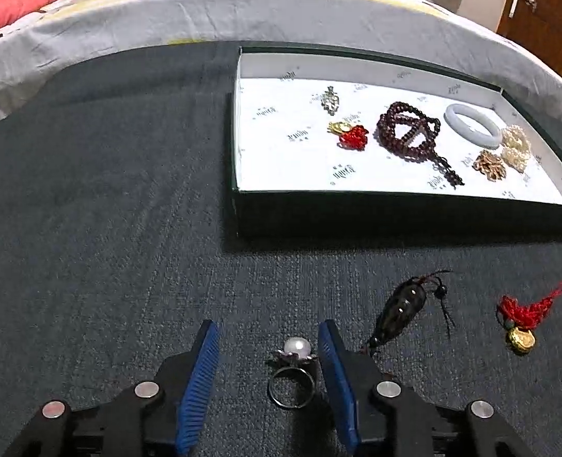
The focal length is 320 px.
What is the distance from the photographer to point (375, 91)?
30.1 centimetres

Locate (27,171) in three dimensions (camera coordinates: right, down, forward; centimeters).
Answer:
(-20.9, -5.2, 20.0)

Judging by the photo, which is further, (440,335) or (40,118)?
(40,118)

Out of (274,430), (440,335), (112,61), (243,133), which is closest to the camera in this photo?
(274,430)

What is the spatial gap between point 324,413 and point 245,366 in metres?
0.040

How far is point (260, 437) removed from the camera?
0.355 ft

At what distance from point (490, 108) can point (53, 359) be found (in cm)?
49.5

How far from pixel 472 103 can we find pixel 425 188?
8.80 inches

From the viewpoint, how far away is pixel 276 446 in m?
0.106

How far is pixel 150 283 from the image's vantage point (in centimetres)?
14.9

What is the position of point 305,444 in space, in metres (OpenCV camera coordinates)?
(0.011, 0.087, 0.107)

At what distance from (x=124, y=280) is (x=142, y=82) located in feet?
0.854

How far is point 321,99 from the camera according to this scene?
10.69 inches

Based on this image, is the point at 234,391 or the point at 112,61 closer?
the point at 234,391

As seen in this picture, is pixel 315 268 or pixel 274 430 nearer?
pixel 274 430

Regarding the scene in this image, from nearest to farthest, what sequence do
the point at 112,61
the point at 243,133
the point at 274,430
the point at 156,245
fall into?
the point at 274,430 → the point at 156,245 → the point at 243,133 → the point at 112,61

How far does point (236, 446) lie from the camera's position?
105 mm

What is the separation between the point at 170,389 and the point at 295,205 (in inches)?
3.99

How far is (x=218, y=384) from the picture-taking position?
0.398 feet

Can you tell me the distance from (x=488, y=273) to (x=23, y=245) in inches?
11.71

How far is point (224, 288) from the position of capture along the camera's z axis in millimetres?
151

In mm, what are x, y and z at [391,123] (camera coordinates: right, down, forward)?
(90, -87, 240)

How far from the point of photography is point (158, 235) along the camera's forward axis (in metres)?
0.168
